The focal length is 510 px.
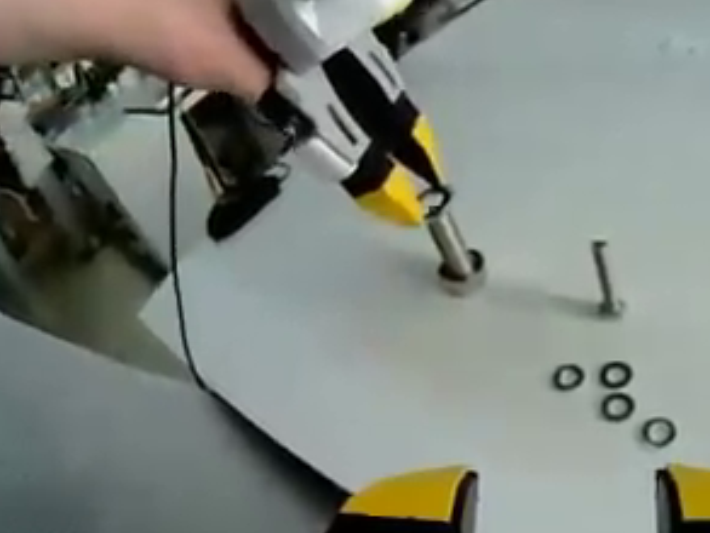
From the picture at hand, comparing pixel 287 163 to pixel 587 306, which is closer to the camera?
pixel 587 306

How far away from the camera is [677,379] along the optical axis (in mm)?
238

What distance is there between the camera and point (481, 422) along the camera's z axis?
288mm

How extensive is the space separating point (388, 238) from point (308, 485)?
0.746 ft

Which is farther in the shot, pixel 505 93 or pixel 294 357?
pixel 505 93

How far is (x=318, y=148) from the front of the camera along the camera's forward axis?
0.264 metres

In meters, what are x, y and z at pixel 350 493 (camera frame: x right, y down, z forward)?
(-0.012, 0.140, 0.303)

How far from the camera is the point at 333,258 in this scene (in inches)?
19.05

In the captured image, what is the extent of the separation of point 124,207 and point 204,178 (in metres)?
0.373

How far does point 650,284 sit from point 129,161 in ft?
6.677

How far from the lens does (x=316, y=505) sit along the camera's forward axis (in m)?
0.316

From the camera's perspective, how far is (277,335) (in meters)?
0.443

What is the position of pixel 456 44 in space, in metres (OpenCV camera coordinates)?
(0.149, -0.364, 0.781)

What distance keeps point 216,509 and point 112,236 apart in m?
3.426

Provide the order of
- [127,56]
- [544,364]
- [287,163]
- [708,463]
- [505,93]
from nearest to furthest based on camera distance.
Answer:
[708,463], [127,56], [544,364], [505,93], [287,163]

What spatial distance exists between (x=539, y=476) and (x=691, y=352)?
0.114 metres

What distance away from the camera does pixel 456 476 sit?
3.96 inches

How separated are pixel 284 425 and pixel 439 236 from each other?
17.7 centimetres

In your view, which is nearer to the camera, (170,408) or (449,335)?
(449,335)

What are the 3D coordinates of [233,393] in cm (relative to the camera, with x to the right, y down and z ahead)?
(-10.7, 10.3, 41.7)

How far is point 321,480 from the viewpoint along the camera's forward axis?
328mm

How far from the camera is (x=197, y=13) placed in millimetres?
230

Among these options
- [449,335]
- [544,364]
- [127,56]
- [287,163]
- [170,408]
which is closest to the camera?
[127,56]
